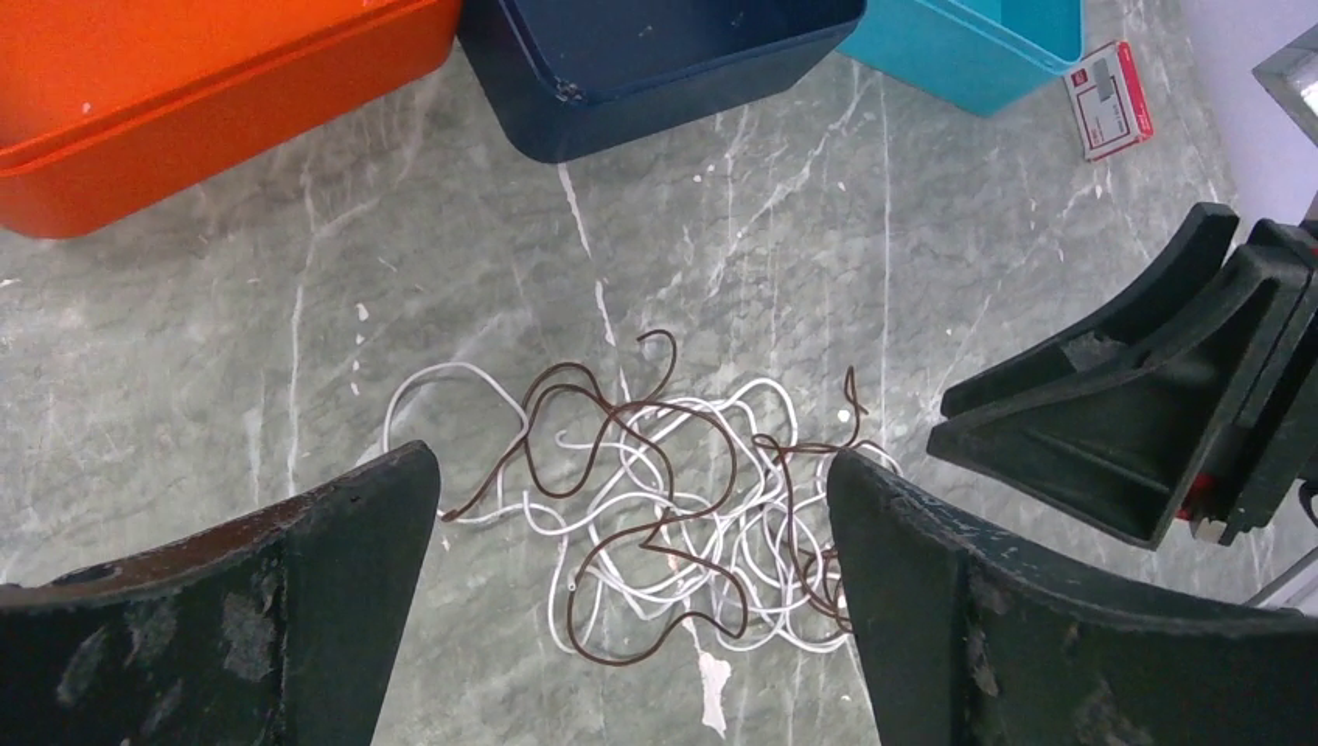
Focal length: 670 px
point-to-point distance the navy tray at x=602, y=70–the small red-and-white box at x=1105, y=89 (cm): 37
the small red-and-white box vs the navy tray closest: navy tray
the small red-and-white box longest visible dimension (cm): 7
